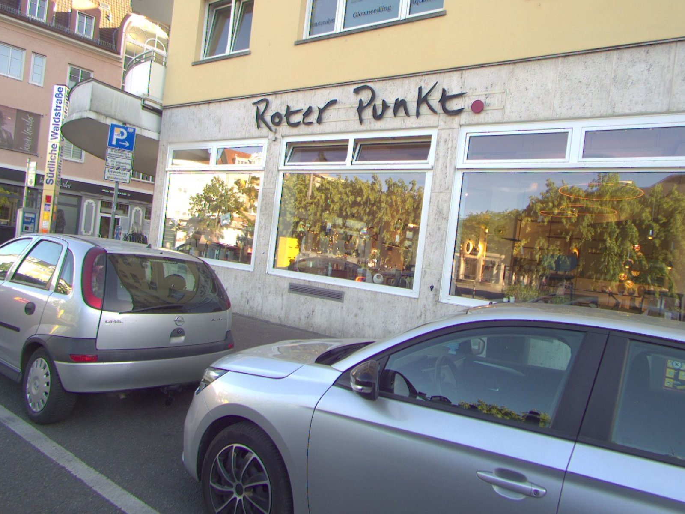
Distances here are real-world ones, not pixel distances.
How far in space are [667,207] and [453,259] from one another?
8180 millimetres

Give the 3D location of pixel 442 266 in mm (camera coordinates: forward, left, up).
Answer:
(6366, -1527, -139)

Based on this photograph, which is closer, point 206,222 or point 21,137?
point 206,222

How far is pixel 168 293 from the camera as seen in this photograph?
4.09 m

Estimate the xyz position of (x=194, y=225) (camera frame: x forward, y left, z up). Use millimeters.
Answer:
(11212, 3811, 768)

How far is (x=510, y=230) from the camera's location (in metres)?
11.0

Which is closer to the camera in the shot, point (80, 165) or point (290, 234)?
point (290, 234)

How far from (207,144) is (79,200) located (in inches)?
767

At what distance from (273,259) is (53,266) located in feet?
15.5

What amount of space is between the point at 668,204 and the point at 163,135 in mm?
13037

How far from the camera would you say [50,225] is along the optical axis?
16.3 metres

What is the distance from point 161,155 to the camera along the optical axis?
10524 millimetres

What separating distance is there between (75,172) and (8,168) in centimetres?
285

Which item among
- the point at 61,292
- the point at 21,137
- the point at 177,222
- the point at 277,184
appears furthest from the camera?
the point at 21,137

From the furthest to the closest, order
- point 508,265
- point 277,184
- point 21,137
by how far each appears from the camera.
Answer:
1. point 21,137
2. point 508,265
3. point 277,184

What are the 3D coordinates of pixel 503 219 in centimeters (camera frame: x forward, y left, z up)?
(1111, -432, 96)

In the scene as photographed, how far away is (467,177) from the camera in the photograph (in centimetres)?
666

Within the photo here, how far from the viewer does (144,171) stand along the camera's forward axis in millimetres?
16091

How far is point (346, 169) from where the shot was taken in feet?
24.3

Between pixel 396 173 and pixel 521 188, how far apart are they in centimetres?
573

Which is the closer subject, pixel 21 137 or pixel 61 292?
pixel 61 292

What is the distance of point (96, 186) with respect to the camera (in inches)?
993

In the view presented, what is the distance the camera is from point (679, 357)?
1.49 m
